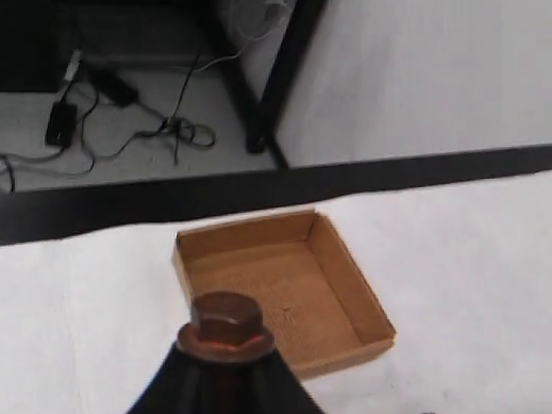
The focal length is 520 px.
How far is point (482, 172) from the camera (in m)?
0.685
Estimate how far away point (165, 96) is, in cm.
184.4
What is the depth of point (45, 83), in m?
1.696
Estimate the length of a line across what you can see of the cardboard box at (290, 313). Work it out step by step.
True size ≈ 15.8 cm
Endpoints: (236, 221), (326, 372)
Apparent size = sqrt((326 - 236)^2 + (372 - 221)^2) = 176 px
